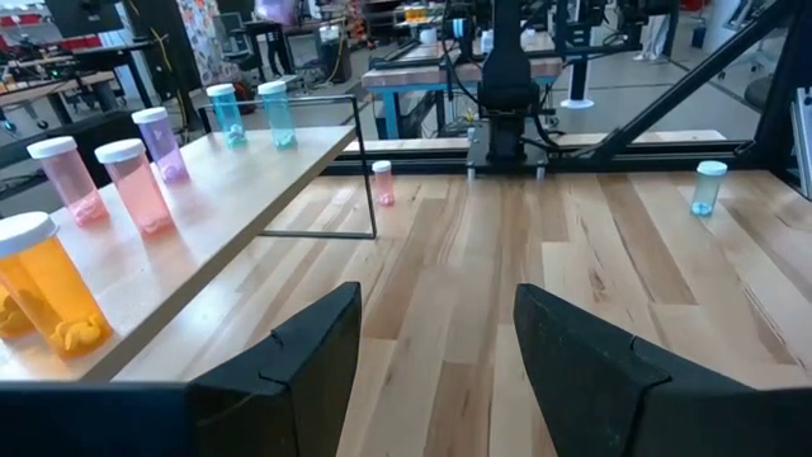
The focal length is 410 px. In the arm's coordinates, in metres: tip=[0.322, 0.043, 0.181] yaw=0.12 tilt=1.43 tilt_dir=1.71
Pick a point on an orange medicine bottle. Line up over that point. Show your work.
Orange medicine bottle: pixel (41, 278)
Where the gripper would land: below the picture
Error right in the picture: about -0.168 m
Error up in the picture: about 0.052 m
Picture right, in the arm's axes = (cos(yaw), sin(yaw)) = (cos(0.12), sin(0.12)) = (0.993, 0.120)
Picture up, in the arm's axes = (-sin(yaw), cos(yaw)) = (-0.120, 0.993)
Move = error right * picture right + error up * picture up = -0.168 * (0.993, 0.120) + 0.052 * (-0.120, 0.993) = (-0.173, 0.031) m
Target = tip + move = (0.322, 0.043) + (-0.173, 0.031) = (0.149, 0.074) m
Distance to move = sqrt((-0.173)^2 + 0.031^2) = 0.176 m
Lined up to begin with (within 0.02 m)? 0.176 >= 0.02, so no
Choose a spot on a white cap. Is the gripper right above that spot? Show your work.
White cap: pixel (29, 227)
Where the gripper would land: below the picture
Error right in the picture: about -0.164 m
Error up in the picture: about 0.057 m
Picture right, in the arm's axes = (cos(yaw), sin(yaw)) = (cos(0.12), sin(0.12)) = (0.993, 0.120)
Picture up, in the arm's axes = (-sin(yaw), cos(yaw)) = (-0.120, 0.993)
Move = error right * picture right + error up * picture up = -0.164 * (0.993, 0.120) + 0.057 * (-0.120, 0.993) = (-0.170, 0.037) m
Target = tip + move = (0.322, 0.043) + (-0.170, 0.037) = (0.152, 0.080) m
Distance to move = sqrt((-0.170)^2 + 0.037^2) = 0.174 m
Lined up (within 0.02 m)? 0.174 >= 0.02, so no
